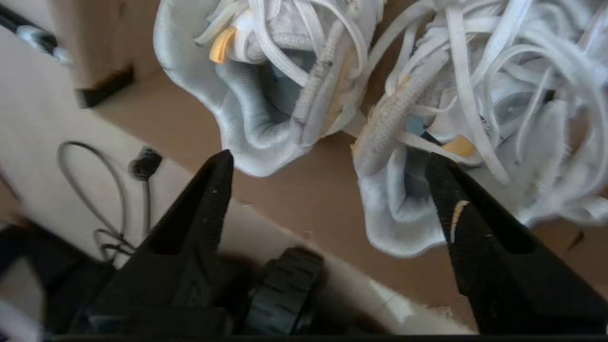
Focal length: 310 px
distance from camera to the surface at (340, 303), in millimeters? About 468 millimeters.
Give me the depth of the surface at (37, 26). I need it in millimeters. Maybe 368 millimeters.
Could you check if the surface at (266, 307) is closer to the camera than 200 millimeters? Nope
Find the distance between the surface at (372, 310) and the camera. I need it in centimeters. Maybe 45.1 centimeters.
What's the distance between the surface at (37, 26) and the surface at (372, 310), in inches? ~22.5 inches
